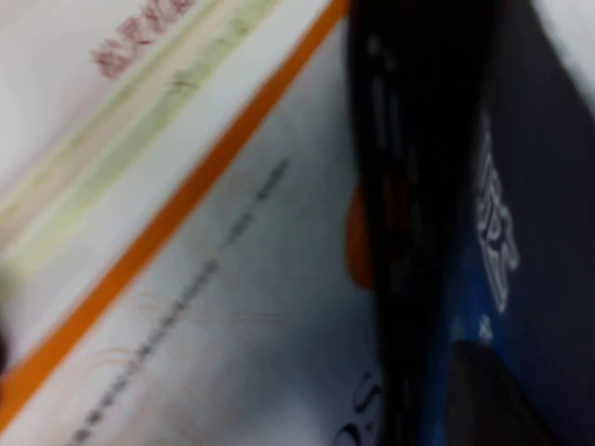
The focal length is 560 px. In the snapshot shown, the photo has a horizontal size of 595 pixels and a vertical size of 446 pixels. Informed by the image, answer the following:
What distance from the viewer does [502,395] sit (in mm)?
88

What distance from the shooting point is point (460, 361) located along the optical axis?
10.4 cm
